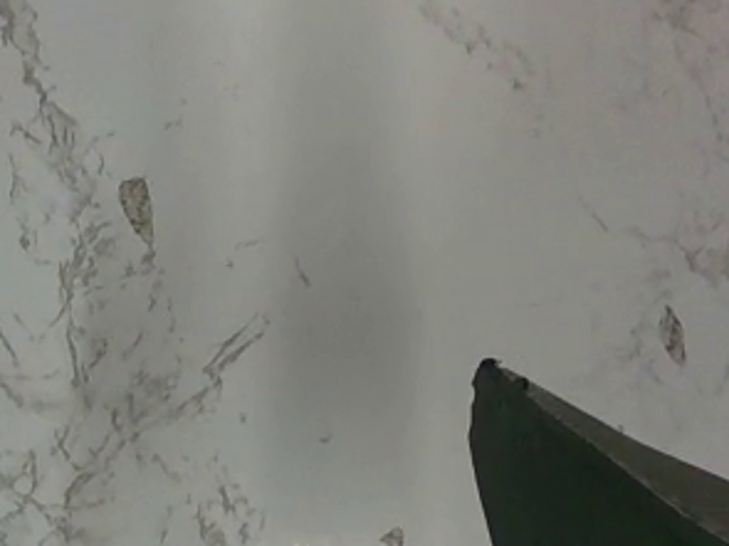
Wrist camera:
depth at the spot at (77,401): 211mm
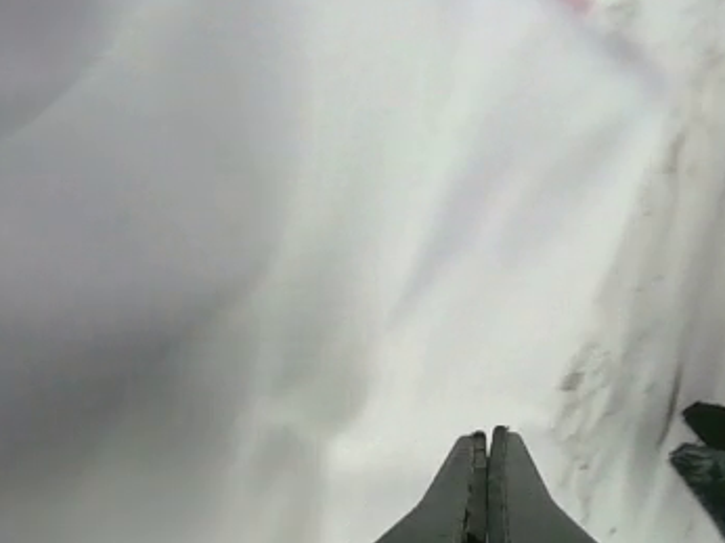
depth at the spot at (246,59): 153mm
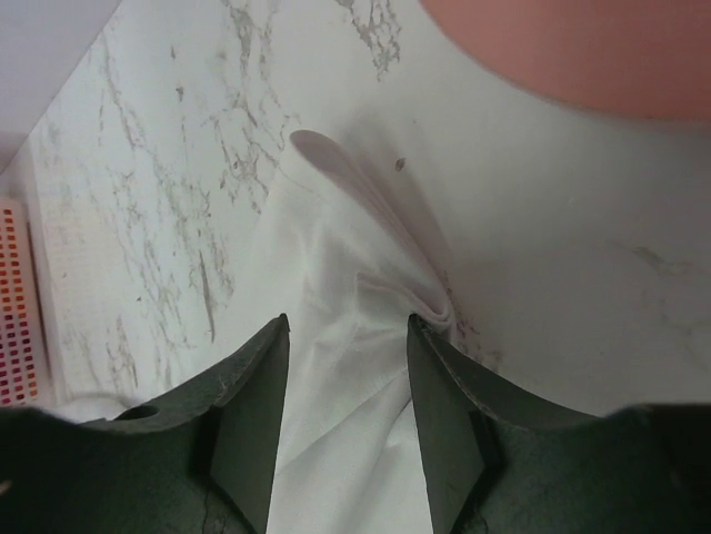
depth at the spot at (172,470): 54mm
